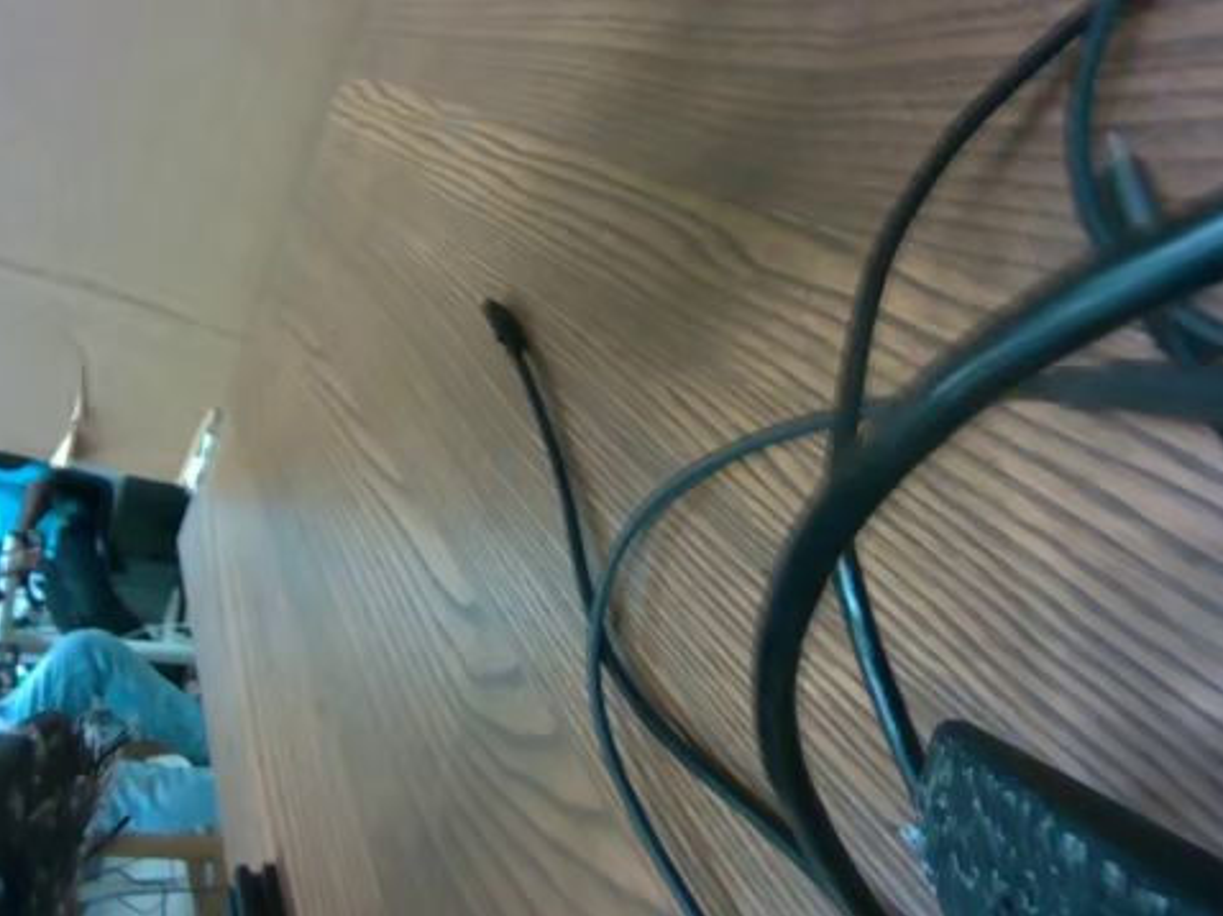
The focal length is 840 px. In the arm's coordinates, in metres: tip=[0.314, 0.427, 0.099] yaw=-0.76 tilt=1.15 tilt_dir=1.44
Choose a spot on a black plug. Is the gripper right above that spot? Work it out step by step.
Black plug: at (507, 326)
Going straight down, the gripper lands at: (986, 780)
Gap right in the picture ~ -0.148 m
Gap up in the picture ~ 0.169 m
Picture right, in the arm's axes = (cos(yaw), sin(yaw)) = (cos(-0.76), sin(-0.76)) = (0.725, -0.689)
Picture up, in the arm's axes = (-sin(yaw), cos(yaw)) = (0.689, 0.725)
Move = gap right * picture right + gap up * picture up = -0.148 * (0.725, -0.689) + 0.169 * (0.689, 0.725) = (0.009, 0.224) m
Target = tip + move = (0.314, 0.427) + (0.009, 0.224) = (0.323, 0.651) m
Length of the move = sqrt(0.009**2 + 0.224**2) = 0.224 m
Lined up (within 0.02 m)? 0.224 >= 0.02, so no
